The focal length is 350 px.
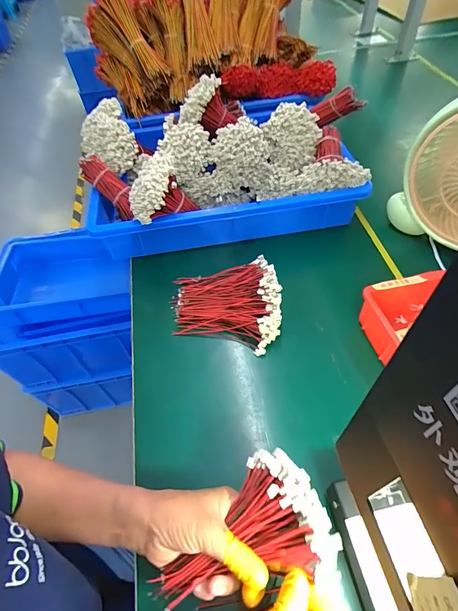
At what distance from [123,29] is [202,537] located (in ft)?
2.999

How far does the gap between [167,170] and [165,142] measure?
0.373ft

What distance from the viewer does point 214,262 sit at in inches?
22.25

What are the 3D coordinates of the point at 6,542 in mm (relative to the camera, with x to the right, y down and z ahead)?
(-156, 167, 246)

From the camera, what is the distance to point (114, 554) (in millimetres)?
462

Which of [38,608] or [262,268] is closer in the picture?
[38,608]

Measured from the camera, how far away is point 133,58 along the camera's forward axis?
0.757 meters

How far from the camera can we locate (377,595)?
0.272 meters

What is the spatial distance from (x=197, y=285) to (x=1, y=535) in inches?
13.46

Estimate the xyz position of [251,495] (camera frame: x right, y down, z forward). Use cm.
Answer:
(2.0, 16.3, 30.1)

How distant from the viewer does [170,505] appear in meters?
0.293

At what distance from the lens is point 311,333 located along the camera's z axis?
1.596 ft

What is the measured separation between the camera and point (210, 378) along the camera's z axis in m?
0.440

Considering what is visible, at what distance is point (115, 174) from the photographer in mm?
553

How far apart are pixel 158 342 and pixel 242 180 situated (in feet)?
0.933

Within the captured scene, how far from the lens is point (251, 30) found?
78.7 centimetres

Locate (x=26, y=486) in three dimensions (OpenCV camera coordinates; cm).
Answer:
(-20.0, 17.9, 34.8)

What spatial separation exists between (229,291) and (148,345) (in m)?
0.132

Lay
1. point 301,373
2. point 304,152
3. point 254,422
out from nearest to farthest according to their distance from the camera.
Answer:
point 254,422, point 301,373, point 304,152

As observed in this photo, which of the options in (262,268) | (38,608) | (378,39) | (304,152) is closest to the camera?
(38,608)

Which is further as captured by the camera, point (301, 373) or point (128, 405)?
point (128, 405)

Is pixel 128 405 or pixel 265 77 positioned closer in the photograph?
pixel 265 77

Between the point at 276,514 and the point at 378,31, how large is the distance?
1.495 metres
